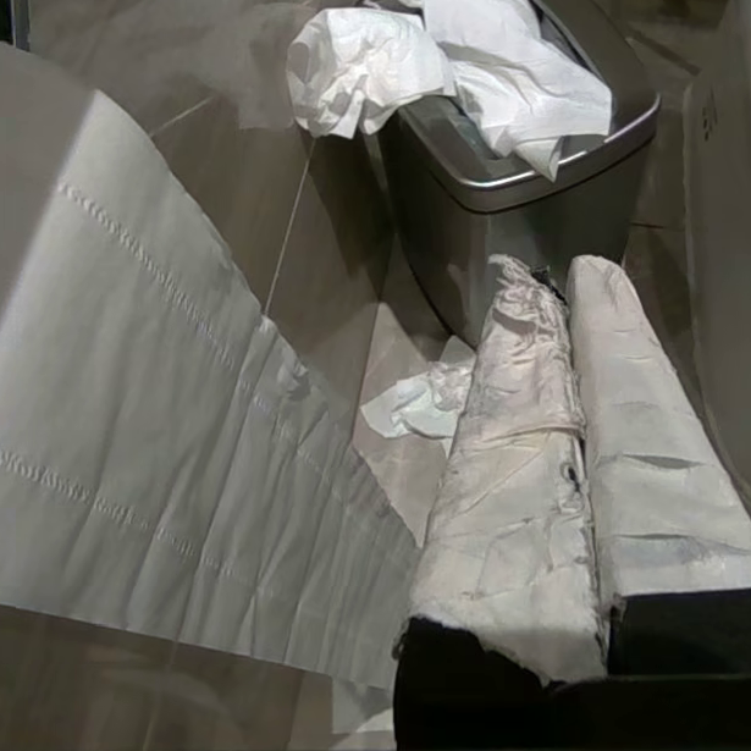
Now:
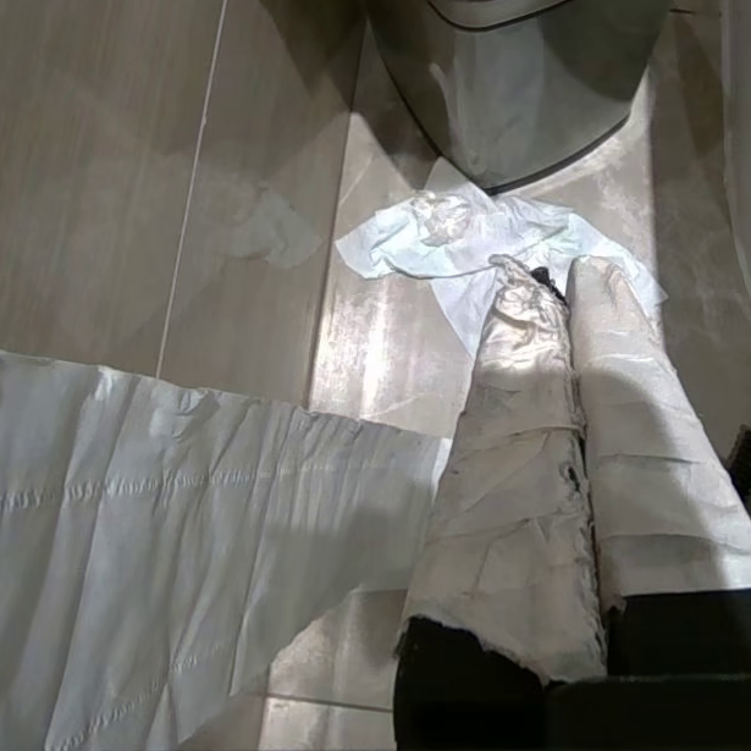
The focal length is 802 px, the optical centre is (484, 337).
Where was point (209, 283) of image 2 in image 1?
hidden
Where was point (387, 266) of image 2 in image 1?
[405, 427]
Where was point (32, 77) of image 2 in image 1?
hidden
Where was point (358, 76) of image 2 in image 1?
[387, 273]
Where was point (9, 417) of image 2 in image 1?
[230, 310]
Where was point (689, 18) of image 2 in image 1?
[659, 232]
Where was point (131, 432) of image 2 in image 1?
[270, 368]
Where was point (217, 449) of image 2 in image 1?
[305, 429]
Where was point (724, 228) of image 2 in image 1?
[697, 398]
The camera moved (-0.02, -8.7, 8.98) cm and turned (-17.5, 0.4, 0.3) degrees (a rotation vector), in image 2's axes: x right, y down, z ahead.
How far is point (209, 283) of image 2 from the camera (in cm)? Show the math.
Match in image 1: hidden, so can't triangulate
Depth ≈ 42.6 cm
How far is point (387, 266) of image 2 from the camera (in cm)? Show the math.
Match in image 1: (405, 427)
Lens distortion: small
Corrected for the turn = (405, 427) rotated by (17.5, -0.4, -0.3) degrees = (398, 180)
Parallax in y = 180 - 266 = -86 px
Pixels from centre = 180 - 337 = -157 px
Depth = (focal length · move down - pixels from centre · move ahead) / parallax = (802 · (-8.7) - (-157) · 8.98) / (-86) = (-6977.4 - (-1409.86)) / (-86) = -5567.54 / (-86) = 64.7 cm
